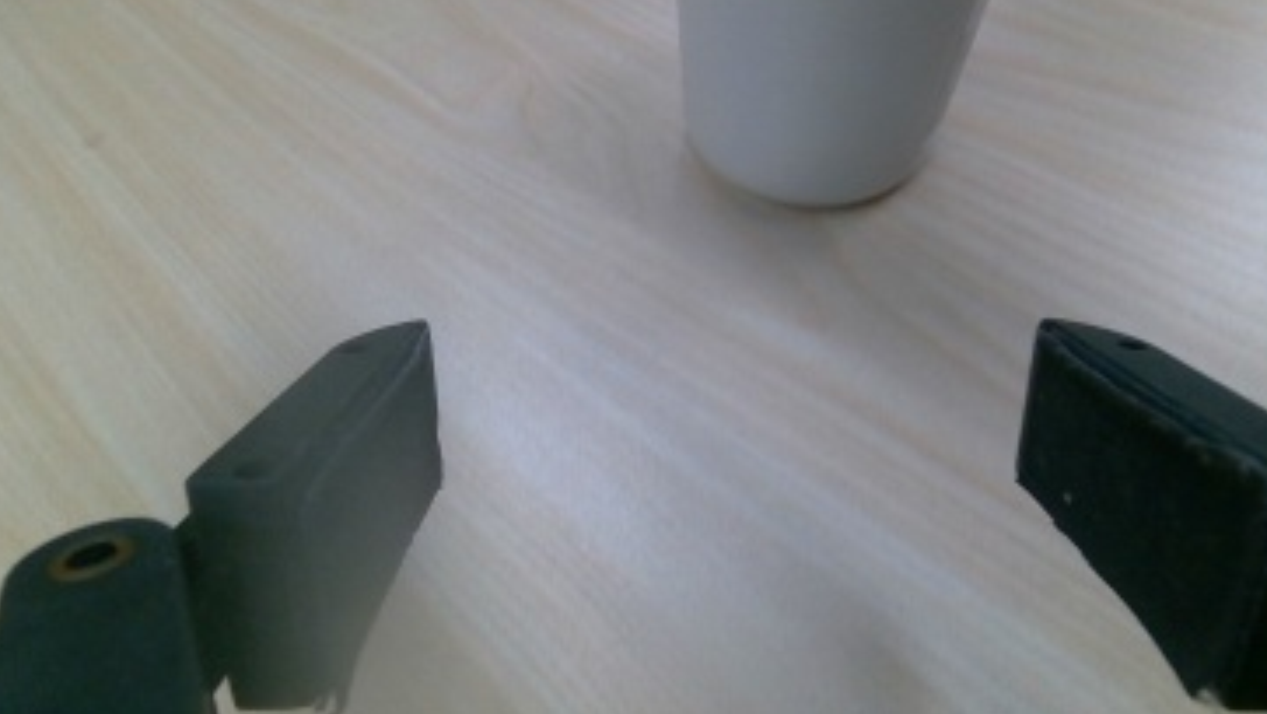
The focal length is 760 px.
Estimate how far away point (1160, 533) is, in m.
0.07
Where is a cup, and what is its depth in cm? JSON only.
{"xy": [838, 36], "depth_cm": 15.4}
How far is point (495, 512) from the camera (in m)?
0.16
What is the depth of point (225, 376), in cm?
18.4
